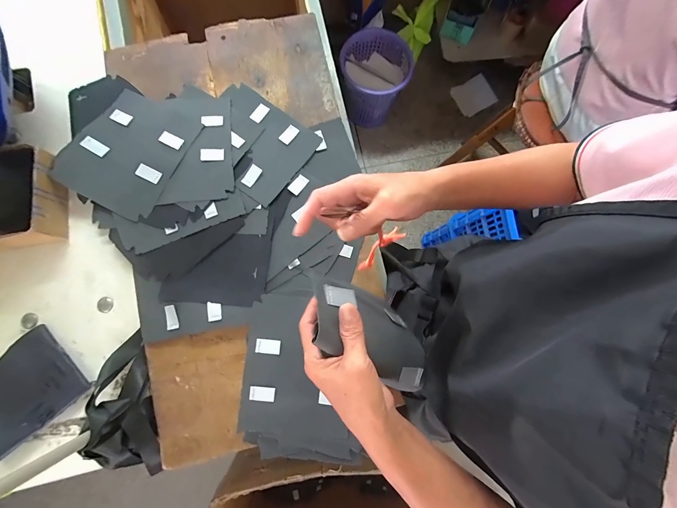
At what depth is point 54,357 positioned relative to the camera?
0.444 m

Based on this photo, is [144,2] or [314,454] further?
[144,2]

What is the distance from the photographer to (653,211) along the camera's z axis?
0.163 metres

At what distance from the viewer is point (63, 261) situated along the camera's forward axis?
0.486 metres

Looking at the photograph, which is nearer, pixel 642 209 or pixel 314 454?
pixel 642 209

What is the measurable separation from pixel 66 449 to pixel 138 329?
0.163 metres

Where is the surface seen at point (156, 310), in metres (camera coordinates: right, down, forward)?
(-0.289, 0.089, 0.453)

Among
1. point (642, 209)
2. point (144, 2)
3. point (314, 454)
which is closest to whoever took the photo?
point (642, 209)

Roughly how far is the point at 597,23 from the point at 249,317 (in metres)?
0.865

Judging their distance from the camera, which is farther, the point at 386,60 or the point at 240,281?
the point at 386,60

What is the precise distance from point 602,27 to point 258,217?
29.91 inches

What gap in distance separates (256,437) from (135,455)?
0.565 feet

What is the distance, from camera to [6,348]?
448 millimetres

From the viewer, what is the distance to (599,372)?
5.55 inches

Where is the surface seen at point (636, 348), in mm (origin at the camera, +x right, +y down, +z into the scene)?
(139, 44, 133)

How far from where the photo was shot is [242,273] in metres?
0.466

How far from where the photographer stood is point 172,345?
0.451m

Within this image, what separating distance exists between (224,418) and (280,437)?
0.321 feet

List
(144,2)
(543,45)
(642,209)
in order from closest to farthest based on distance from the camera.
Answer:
(642,209)
(144,2)
(543,45)

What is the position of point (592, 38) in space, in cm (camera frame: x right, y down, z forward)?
(52.2, -44.3, 58.6)

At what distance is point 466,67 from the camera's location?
1358 millimetres

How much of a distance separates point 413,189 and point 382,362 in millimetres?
170

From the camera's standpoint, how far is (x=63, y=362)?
0.444 meters
